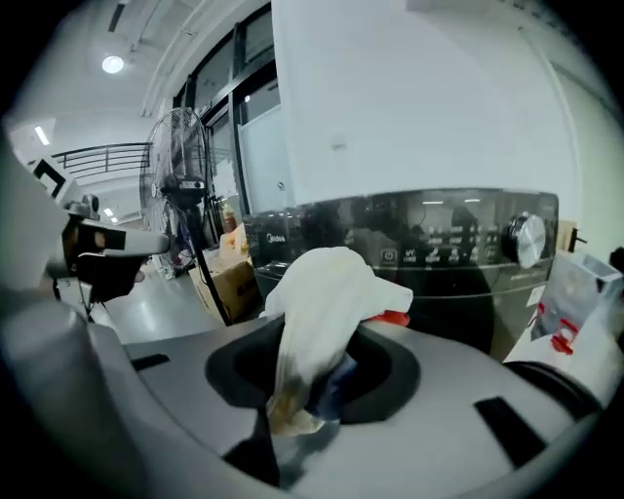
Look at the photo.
The point at [334, 144] or the point at [351, 199], which one's closer?
(a) the point at [334, 144]
(b) the point at [351, 199]
=> (b)
What distance separates the point at [346, 143] from the point at [422, 301]?
(a) 1355 millimetres
(b) 953 millimetres
=> (b)
Compare the point at [234, 129] with the point at [346, 143]: which one is closer to the camera?
(a) the point at [234, 129]
(b) the point at [346, 143]
=> (b)
Which one is closer to the lens, the point at [248, 124] or the point at [422, 301], in this image?
(a) the point at [422, 301]
(b) the point at [248, 124]
=> (a)
I'd like the distance from the camera to the point at [209, 181].
(a) 1173 millimetres
(b) 1953 millimetres
(c) 3252 millimetres
(d) 705 millimetres
=> (b)
